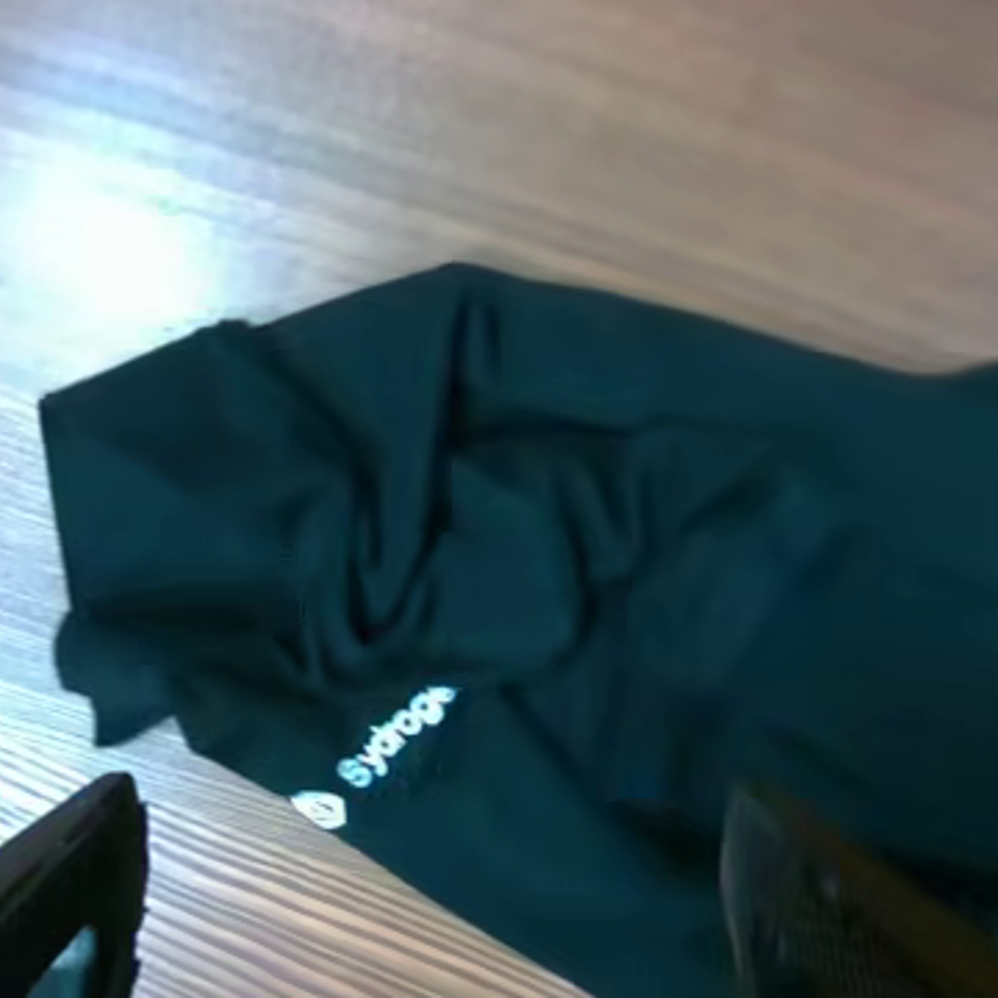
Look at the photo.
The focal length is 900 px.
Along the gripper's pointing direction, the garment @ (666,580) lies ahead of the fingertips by 224 mm.
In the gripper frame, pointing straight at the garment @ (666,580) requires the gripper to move down.
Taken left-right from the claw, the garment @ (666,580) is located 86 mm to the right.
